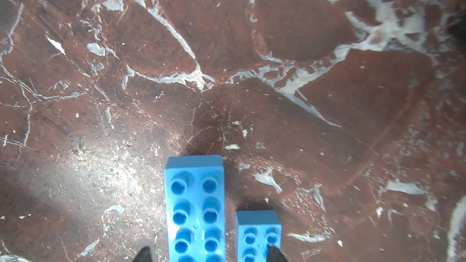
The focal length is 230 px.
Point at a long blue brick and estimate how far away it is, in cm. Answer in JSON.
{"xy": [195, 220], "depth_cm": 12.6}
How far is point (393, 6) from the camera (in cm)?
16.4
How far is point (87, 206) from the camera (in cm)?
18.7
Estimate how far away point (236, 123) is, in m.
0.177
